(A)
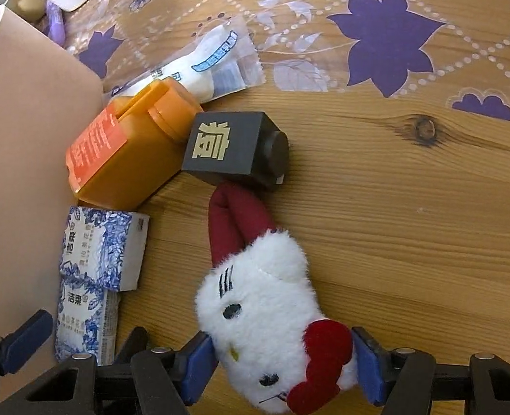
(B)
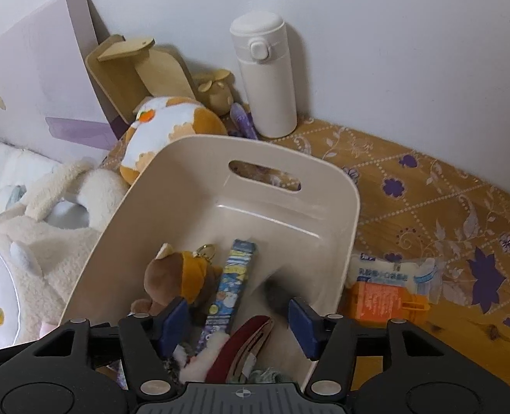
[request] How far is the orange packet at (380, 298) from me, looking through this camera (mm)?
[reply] 235 mm
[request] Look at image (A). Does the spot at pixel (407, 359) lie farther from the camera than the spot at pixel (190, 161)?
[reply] No
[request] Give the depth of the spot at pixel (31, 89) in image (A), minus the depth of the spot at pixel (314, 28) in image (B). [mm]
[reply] -99 mm
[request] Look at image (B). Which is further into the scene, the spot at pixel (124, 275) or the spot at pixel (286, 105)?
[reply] The spot at pixel (286, 105)
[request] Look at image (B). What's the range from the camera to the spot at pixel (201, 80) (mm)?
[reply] 419 mm
